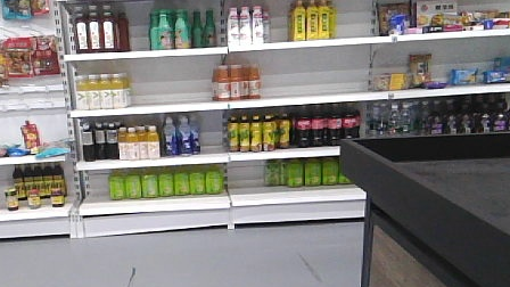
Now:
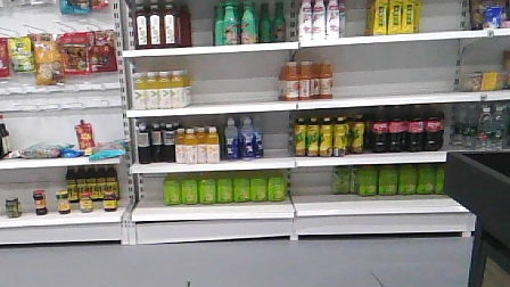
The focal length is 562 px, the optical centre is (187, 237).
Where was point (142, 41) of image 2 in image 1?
[83, 46]
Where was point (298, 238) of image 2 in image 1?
[235, 227]
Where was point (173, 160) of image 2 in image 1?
[117, 157]
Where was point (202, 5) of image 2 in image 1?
[138, 12]
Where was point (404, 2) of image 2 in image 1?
[320, 11]
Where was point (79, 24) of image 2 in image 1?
[21, 30]
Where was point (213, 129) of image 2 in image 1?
[153, 127]
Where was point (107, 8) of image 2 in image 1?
[48, 15]
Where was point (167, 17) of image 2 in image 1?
[106, 24]
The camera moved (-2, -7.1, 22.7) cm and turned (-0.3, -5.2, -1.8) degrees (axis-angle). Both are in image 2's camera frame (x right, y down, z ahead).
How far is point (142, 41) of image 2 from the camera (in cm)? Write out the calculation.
Same point in image 1: (83, 46)
Lens distortion: small
Without the rotation = (83, 46) rotated by (0.3, 5.2, 1.8) degrees = (141, 43)
Shift in y = 43 - 41 = 2 px, too small to triangulate
Depth by eye ≈ 282.2 cm
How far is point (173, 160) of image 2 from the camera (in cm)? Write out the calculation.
Same point in image 1: (117, 157)
Lens distortion: small
Without the rotation = (117, 157) rotated by (0.3, 5.2, 1.8) degrees = (171, 153)
Shift in y = 153 - 160 = -7 px, too small to triangulate
Depth by eye ≈ 306.3 cm
